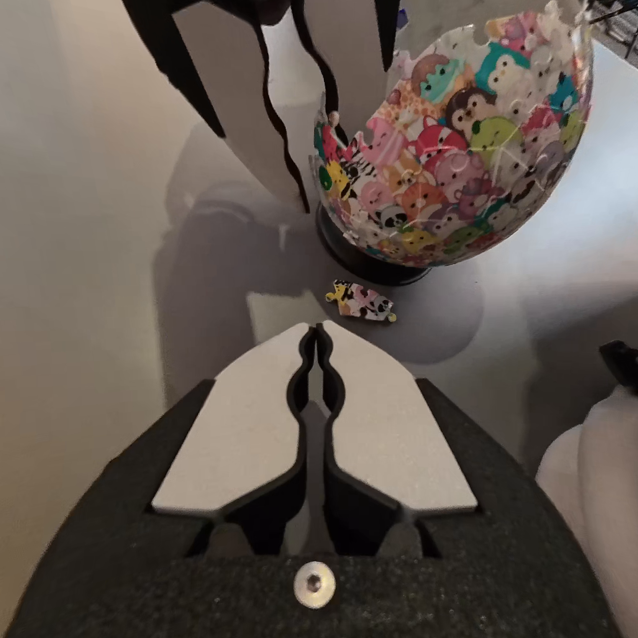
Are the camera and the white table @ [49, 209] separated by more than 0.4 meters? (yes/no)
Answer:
no
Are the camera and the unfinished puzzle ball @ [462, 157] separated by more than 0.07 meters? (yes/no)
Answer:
yes
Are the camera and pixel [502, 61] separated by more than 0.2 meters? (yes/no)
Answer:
no
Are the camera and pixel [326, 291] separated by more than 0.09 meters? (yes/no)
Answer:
yes
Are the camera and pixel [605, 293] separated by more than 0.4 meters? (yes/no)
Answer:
no
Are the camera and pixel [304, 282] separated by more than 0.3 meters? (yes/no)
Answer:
no
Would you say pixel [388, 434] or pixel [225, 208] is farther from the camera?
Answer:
pixel [225, 208]
